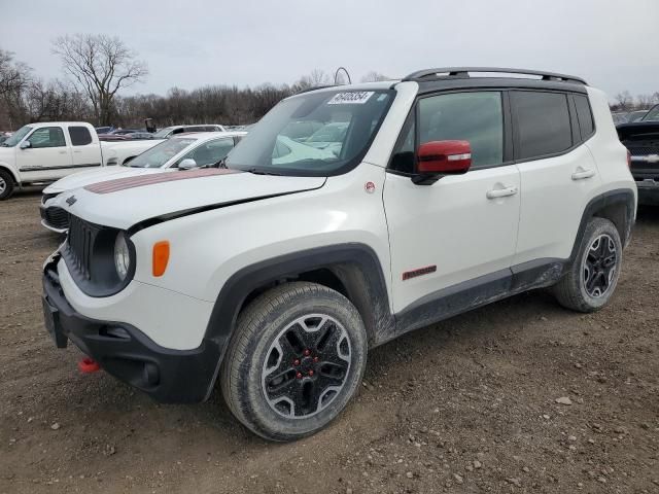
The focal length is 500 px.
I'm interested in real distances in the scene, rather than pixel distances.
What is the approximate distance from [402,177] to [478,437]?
4.57ft

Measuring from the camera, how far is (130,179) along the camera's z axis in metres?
2.90

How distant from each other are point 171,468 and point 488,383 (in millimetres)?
1852

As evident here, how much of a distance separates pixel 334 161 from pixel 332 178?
0.59 ft

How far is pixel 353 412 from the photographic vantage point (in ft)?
9.14

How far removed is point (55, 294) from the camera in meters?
2.59

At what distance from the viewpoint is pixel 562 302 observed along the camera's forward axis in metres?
4.01

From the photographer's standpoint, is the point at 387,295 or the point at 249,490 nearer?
the point at 249,490

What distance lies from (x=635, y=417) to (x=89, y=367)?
9.33ft

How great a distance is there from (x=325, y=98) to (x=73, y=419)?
8.01 ft

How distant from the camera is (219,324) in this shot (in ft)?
7.07

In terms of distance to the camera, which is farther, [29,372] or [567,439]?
[29,372]

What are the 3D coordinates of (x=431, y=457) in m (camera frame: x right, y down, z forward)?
(0.49, 1.01, 2.40)

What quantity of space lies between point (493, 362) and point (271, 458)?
5.39ft

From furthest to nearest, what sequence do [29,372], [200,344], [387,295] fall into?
[29,372] > [387,295] > [200,344]

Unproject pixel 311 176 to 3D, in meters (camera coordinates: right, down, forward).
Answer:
(-0.09, -0.37, 2.64)

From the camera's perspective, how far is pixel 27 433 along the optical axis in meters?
2.67

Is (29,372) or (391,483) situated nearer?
(391,483)

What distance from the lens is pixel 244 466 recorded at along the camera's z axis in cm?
238

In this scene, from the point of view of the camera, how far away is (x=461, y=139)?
3.04 metres

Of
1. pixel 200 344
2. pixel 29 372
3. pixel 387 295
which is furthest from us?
pixel 29 372

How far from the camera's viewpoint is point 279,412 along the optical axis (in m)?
2.44

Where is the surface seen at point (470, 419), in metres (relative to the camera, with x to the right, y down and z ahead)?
(0.75, 0.92, 2.68)
